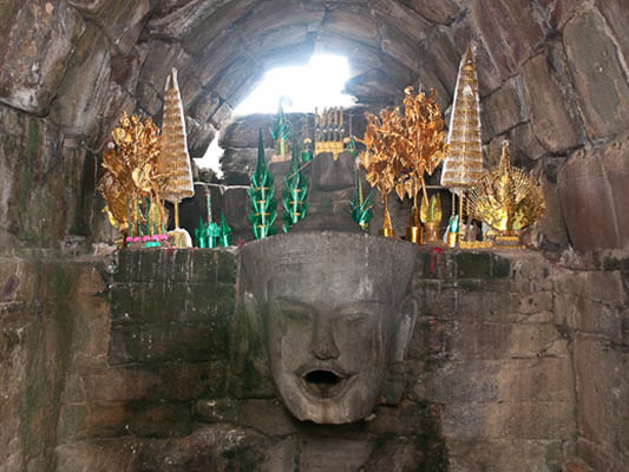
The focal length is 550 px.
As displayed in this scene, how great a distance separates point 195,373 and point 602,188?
97.9 inches

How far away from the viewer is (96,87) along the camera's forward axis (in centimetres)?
347

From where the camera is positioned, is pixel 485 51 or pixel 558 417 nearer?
pixel 558 417

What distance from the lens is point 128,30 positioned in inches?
141

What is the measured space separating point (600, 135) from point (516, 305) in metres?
1.06

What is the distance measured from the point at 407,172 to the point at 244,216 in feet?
7.45

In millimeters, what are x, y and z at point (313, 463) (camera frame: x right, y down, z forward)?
(-6, 1286, 3132)

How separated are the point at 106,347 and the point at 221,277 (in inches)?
30.3

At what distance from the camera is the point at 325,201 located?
439 cm

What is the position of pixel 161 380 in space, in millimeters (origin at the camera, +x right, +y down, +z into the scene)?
(-879, 829, 3191)

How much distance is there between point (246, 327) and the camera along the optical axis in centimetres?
318

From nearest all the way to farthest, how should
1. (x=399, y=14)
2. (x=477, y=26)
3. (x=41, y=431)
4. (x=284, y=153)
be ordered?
(x=41, y=431) → (x=477, y=26) → (x=399, y=14) → (x=284, y=153)

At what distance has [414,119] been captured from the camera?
388 centimetres

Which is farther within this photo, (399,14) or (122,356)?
(399,14)

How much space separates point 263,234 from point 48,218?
1.30 metres

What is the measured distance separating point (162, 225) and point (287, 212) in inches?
33.4

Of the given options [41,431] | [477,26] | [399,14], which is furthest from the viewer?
[399,14]

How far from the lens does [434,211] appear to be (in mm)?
3761

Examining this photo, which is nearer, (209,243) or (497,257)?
(497,257)

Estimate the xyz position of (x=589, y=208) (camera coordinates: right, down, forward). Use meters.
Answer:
(1.55, -0.16, 3.09)

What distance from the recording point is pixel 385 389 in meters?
3.15

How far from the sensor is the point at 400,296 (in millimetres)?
2962

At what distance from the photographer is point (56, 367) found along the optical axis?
3.15 m
